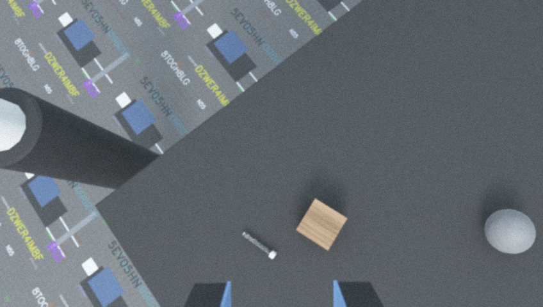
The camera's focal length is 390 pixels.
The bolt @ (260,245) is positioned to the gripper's left.
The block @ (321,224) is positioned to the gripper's right.
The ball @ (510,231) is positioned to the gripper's right.
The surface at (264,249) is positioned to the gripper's left.
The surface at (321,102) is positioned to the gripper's right.
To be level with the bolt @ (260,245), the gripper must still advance 24.3 cm.
